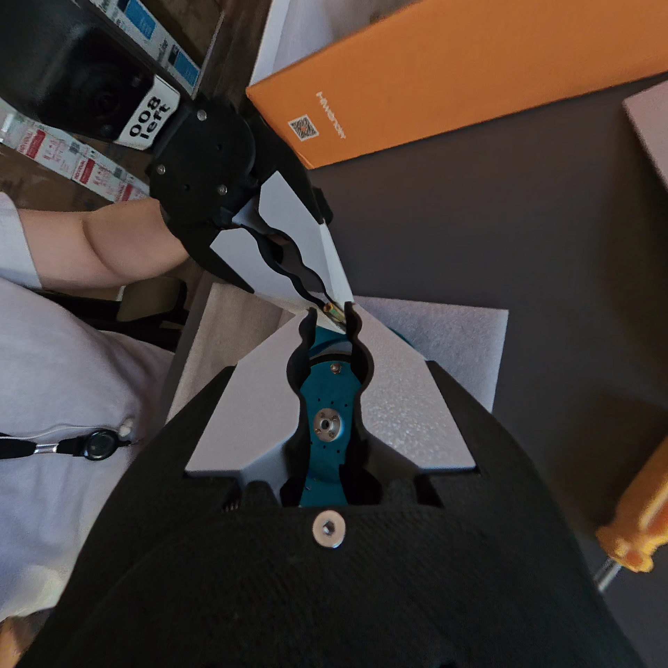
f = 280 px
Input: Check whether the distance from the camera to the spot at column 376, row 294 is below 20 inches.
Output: Yep.
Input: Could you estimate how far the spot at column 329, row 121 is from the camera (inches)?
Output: 8.9 inches.
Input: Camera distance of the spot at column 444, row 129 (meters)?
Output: 0.217 meters.
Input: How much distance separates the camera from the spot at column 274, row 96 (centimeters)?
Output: 21.0 centimeters.
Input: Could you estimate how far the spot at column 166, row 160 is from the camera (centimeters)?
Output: 17.0 centimeters.
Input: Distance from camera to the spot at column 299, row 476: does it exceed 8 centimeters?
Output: Yep.
